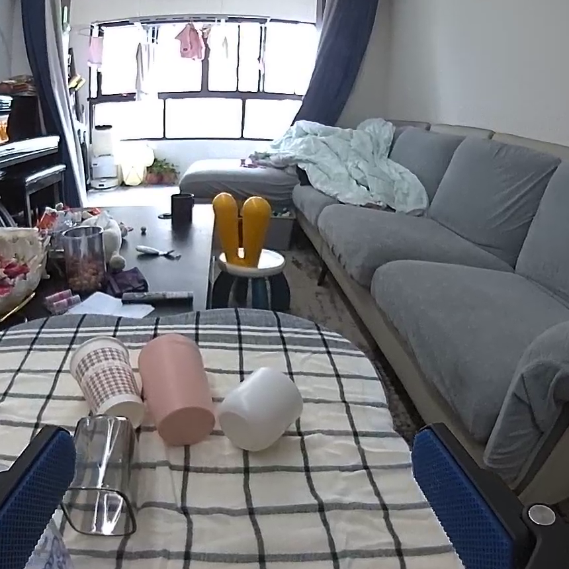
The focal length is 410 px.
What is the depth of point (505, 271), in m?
1.26
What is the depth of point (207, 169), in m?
2.60
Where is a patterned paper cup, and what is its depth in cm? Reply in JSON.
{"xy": [108, 380], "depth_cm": 39.7}
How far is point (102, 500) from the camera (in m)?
0.32
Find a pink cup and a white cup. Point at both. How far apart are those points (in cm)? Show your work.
Pink cup: pixel (177, 390), depth ≈ 38.9 cm
White cup: pixel (261, 409), depth ≈ 37.1 cm
Difference across the image ≈ 8.2 cm
Depth difference = 38.9 - 37.1 = 1.8 cm
Distance = √(difference across the image² + depth difference²) = √(8.2² + 1.8²) = 8.4 cm
